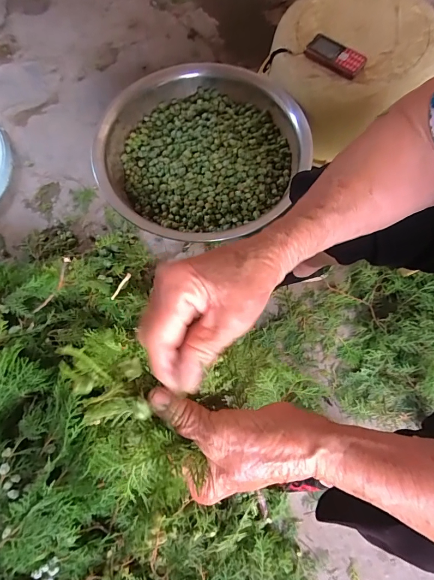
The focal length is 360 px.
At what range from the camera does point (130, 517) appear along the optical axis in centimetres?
56.2

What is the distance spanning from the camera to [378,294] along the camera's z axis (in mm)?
766

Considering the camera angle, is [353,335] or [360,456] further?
[353,335]

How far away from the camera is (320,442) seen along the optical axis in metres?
0.232

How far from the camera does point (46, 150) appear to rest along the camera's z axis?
0.959m

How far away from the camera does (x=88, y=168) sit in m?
0.941

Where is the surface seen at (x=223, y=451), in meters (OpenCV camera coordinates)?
(0.004, 0.104, 0.230)

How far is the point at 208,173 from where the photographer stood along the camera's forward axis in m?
0.763

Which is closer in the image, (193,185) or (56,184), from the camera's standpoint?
(193,185)

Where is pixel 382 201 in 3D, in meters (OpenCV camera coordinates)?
(0.133, -0.071, 0.288)

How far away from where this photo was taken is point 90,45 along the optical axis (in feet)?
3.448

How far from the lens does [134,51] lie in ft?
3.357

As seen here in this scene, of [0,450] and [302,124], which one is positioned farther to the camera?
[302,124]

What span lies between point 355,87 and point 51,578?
97.2cm

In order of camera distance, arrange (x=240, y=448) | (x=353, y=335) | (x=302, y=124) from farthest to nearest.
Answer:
(x=353, y=335)
(x=302, y=124)
(x=240, y=448)

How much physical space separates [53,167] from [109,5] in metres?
0.561

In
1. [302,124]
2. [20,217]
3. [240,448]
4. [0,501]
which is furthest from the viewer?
[20,217]

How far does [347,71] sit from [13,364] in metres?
0.831

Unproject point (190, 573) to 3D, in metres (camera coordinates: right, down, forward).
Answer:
(-0.041, 0.429, 0.541)

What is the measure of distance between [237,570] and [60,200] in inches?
34.55

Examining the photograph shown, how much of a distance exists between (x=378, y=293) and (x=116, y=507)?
2.085 feet

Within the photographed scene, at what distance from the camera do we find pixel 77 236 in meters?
0.877
